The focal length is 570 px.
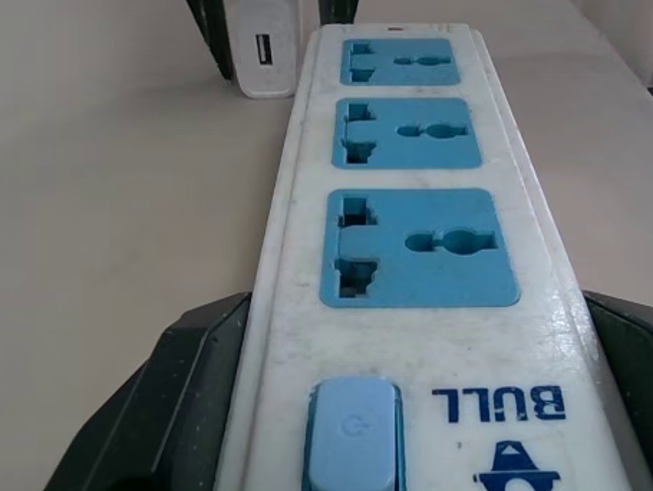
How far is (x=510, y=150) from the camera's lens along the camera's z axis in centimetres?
12.3

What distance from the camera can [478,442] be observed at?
0.069 m

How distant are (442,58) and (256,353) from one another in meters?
0.115

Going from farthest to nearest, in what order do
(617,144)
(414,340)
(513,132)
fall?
(617,144)
(513,132)
(414,340)

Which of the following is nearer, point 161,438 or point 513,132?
point 161,438

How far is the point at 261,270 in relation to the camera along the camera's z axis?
0.097 m

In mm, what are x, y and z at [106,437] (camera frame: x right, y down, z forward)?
(-24, 21, 61)

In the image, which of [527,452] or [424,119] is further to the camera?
[424,119]

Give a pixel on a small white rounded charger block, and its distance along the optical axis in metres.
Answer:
(267, 49), 0.191 metres

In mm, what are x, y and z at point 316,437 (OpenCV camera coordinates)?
(-1, 23, 68)

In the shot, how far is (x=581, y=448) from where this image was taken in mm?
67

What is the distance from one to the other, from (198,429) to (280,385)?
0.047 feet

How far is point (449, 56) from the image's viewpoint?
6.47 inches

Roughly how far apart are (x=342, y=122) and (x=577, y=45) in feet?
0.512

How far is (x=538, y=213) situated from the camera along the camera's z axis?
106mm

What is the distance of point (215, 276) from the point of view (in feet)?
0.447

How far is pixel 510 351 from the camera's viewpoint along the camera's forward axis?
7.9cm
